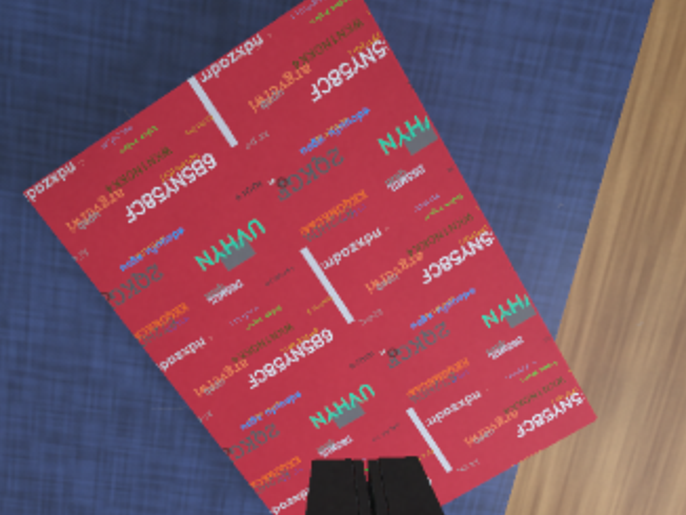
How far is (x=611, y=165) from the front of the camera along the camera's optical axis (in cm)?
28.0

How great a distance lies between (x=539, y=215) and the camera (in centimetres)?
28.1

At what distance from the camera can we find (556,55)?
0.266m

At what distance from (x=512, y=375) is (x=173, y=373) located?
0.132m

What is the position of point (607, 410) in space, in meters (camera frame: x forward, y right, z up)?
(0.308, 0.119, -0.070)

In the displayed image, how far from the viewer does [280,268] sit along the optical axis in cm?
24.8

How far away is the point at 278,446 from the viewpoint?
266mm

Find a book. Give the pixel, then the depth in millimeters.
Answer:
(316, 265), 249 millimeters

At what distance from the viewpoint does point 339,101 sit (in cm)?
23.5

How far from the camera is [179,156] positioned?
0.235m

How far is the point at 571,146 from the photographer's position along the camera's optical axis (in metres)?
0.275

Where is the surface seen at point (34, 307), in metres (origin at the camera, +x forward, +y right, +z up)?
(0.273, -0.127, -0.021)
